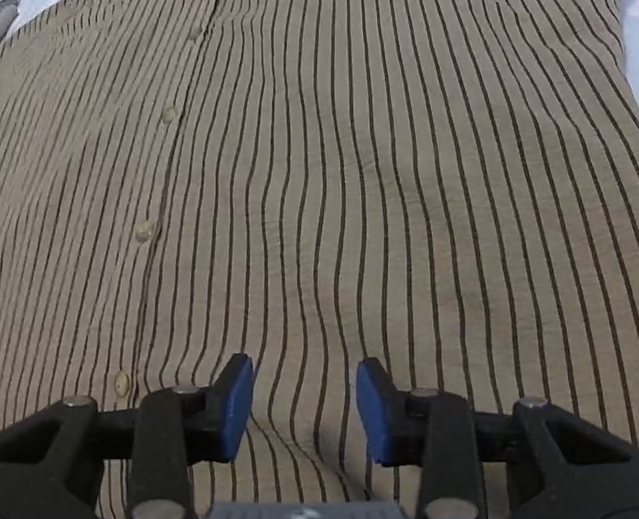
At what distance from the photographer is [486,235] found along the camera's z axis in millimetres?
234

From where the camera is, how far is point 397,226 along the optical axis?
0.254 metres

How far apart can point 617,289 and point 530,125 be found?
105 millimetres

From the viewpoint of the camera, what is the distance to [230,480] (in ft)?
0.730

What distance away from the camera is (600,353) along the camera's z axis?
0.189 metres

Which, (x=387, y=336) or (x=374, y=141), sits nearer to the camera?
(x=387, y=336)

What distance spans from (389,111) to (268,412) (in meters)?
0.184

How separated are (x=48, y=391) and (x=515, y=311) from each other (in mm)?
271

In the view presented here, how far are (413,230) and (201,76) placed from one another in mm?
221

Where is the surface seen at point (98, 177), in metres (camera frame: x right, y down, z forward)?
(-0.167, -0.062, 0.349)

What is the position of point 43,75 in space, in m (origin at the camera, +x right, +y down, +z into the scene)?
(-0.297, -0.198, 0.453)

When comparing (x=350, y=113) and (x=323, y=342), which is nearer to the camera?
(x=323, y=342)

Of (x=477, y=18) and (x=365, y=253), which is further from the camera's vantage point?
(x=477, y=18)

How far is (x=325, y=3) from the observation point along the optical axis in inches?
14.22

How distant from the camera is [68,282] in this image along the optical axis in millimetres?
311

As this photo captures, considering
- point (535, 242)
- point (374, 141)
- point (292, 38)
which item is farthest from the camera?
point (292, 38)

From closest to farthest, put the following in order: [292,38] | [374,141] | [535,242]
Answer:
[535,242] → [374,141] → [292,38]

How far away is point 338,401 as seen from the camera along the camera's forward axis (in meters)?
0.222

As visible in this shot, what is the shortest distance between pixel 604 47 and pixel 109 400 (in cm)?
36.5

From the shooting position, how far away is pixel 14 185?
38.2 centimetres

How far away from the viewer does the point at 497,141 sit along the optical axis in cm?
25.5

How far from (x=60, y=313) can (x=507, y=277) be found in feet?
0.896

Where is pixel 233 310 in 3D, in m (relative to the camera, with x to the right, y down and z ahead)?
(-0.045, 0.027, 0.262)
